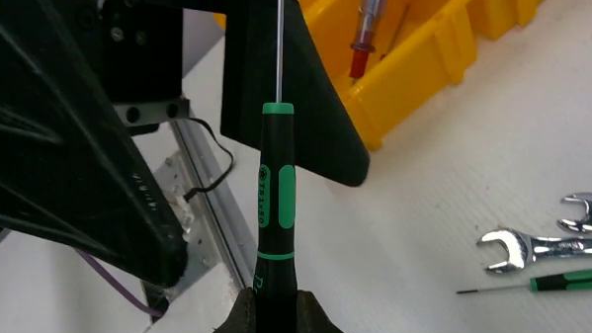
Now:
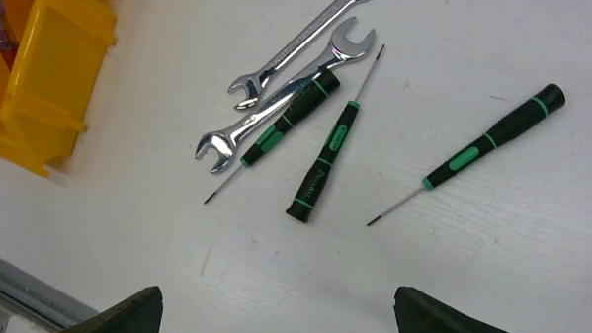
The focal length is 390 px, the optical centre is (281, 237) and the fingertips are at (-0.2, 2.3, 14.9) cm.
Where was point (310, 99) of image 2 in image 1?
out of view
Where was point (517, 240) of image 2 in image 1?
out of view
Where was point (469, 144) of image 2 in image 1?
out of view
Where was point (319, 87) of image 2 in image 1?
out of view
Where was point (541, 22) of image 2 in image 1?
out of view
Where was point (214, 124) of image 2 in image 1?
[520, 224]
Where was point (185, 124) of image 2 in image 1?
[484, 203]
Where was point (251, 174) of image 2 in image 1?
[531, 299]
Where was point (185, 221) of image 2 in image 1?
[424, 295]
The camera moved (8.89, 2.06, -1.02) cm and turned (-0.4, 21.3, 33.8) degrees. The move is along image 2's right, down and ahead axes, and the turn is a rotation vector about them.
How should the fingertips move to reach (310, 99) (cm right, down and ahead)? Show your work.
In image 1: out of view, so can't triangulate
Depth by eye ≈ 29.4 cm
Right of the camera = (x - centre x) × depth / focal length = (310 - 281) × 29.4 / 390 = 2.2 cm
Down from the camera = (y - centre y) × depth / focal length = (99 - 237) × 29.4 / 390 = -10.4 cm
From the fingertips = (right, down, depth) - fingertips = (2.2, -10.4, 29.4) - (-0.2, 2.3, 14.9) = (2.4, -12.7, 14.5) cm
Would closing now pinch that exact spot? no
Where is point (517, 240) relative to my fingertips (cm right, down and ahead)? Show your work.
In image 1: out of view, so can't triangulate
Depth by eye ≈ 25.6 cm
Right of the camera ≈ 15.7 cm
Down from the camera ≈ 0.2 cm
From the fingertips = (right, down, depth) - fingertips = (15.7, 0.2, 25.6) - (-0.2, 2.3, 14.9) = (15.9, -2.1, 10.7) cm
Would closing now pinch that exact spot? no
